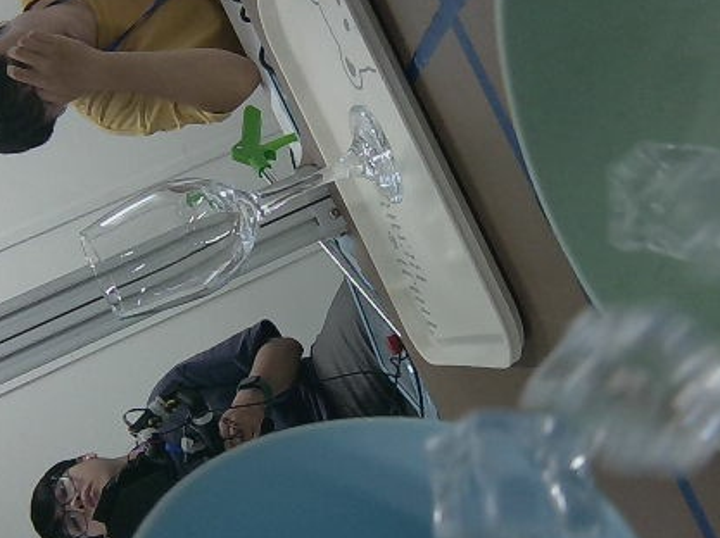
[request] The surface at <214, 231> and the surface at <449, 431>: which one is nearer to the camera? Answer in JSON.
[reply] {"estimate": "surface at <449, 431>"}
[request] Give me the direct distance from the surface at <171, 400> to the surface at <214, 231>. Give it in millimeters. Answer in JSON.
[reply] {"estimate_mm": 958}
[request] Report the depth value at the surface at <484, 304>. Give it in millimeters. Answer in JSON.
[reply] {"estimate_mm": 464}
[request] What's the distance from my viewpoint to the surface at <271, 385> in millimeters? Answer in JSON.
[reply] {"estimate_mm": 1662}
